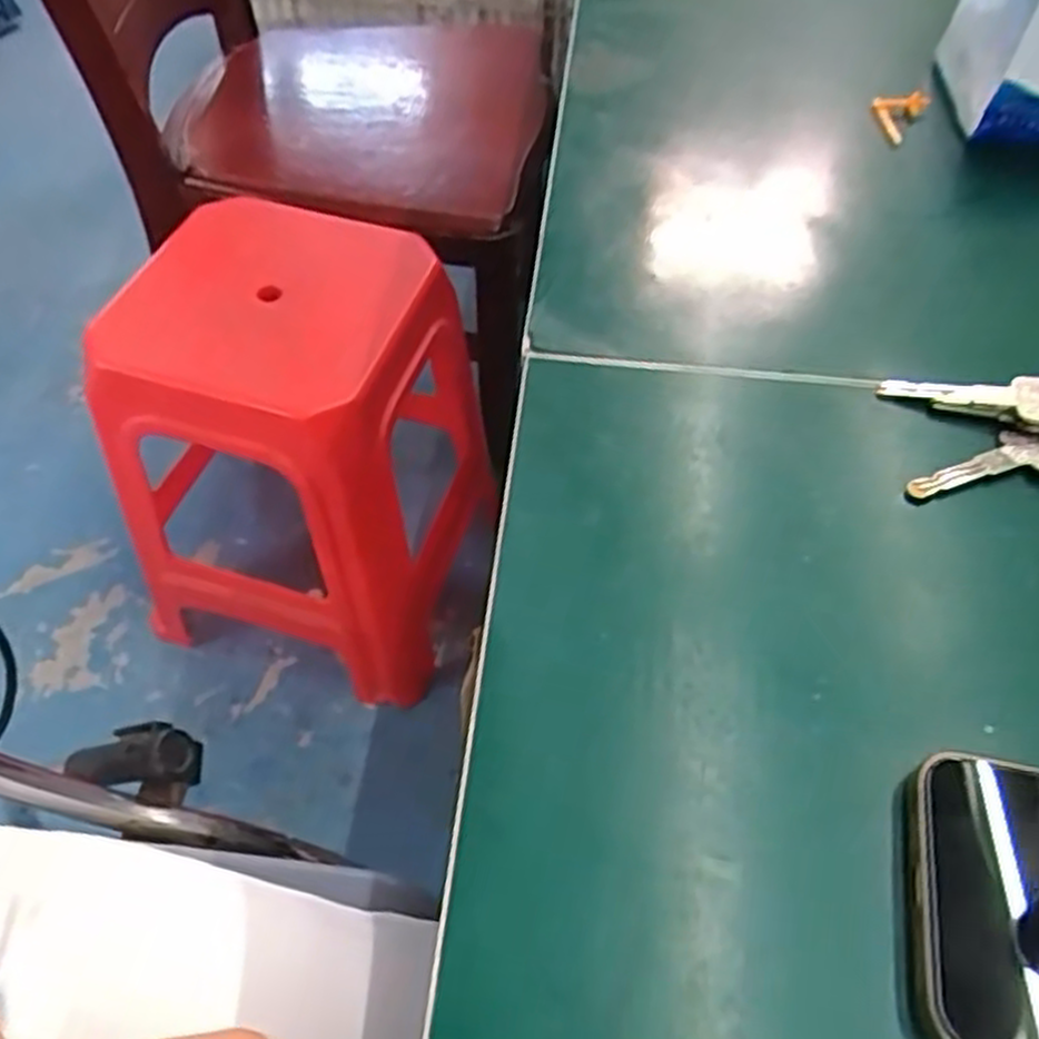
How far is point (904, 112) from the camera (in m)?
0.46
